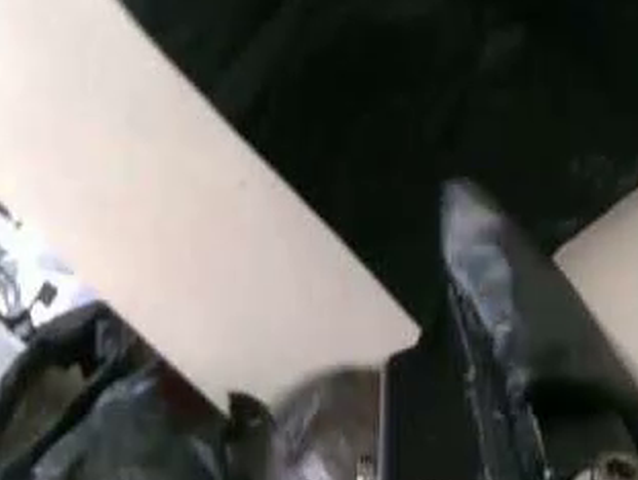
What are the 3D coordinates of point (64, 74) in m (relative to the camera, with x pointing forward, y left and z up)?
(0.622, 0.220, 0.106)

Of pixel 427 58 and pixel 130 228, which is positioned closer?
pixel 427 58

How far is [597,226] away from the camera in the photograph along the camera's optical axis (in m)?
0.48

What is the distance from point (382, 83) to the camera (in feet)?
1.39

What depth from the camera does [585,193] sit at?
43.7 centimetres

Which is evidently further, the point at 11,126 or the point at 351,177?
the point at 11,126

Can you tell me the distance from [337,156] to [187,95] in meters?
0.18

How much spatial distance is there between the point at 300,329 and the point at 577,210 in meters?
0.33

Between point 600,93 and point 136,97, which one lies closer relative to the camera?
point 600,93

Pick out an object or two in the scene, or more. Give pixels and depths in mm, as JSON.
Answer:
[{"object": "bag", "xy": [489, 50], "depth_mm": 400}]

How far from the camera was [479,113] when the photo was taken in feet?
1.38

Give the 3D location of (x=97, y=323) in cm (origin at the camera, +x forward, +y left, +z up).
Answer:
(114.9, 36.5, -10.7)

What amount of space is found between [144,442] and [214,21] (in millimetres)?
500

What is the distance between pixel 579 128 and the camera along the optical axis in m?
0.41

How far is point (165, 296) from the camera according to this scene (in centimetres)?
75.6

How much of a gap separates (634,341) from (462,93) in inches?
9.56

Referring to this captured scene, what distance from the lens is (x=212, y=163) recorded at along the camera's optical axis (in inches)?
24.01

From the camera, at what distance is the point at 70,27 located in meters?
0.59
